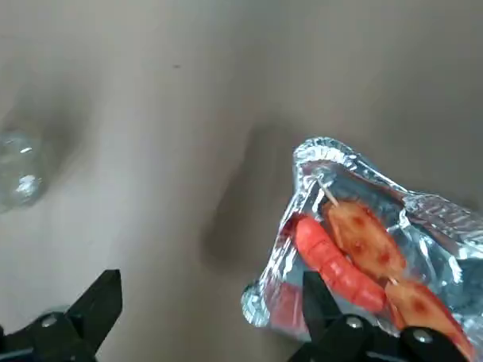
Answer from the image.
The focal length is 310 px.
find the forward offset of the foil pan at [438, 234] from the fingertips along the gripper's pointing direction
No need to be exact. -> Close to 10 centimeters.
Quick one: lateral offset from the jaws to the foil pan? No need to be exact. -> My estimate is 18 centimeters right.
